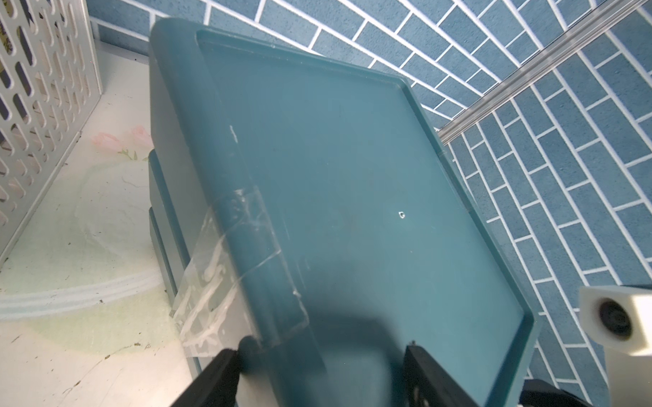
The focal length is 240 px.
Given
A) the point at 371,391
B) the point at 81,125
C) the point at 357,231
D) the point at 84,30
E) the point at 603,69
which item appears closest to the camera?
the point at 371,391

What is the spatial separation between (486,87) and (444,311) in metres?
0.666

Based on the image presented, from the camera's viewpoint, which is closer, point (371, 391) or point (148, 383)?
point (371, 391)

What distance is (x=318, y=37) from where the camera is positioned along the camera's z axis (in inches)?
15.66

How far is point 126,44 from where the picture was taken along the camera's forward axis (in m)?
0.327

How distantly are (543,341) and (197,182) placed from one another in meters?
0.758

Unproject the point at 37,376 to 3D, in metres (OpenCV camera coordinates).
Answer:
(-0.222, 0.124, 0.175)

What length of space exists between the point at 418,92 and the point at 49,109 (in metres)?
0.597

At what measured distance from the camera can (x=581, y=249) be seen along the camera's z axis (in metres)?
0.497

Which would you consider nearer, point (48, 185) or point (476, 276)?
point (476, 276)

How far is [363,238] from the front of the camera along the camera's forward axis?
0.363 feet

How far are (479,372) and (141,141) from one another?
37.5 cm

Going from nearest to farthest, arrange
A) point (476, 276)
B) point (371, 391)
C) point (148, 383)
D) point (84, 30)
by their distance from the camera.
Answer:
point (371, 391) < point (476, 276) < point (148, 383) < point (84, 30)

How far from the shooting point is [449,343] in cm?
11.6

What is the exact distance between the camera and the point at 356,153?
0.132 metres

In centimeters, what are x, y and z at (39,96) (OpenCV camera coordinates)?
(-22.8, -8.0, 19.1)

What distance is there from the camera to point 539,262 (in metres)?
0.548

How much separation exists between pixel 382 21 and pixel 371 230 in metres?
0.405

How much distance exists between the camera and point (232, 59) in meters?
0.108

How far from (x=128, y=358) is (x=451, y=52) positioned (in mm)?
642

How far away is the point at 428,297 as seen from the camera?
0.393ft

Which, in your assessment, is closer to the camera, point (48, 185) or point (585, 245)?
point (48, 185)

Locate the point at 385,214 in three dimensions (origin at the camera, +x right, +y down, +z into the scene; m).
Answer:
(0.031, 0.006, 0.127)
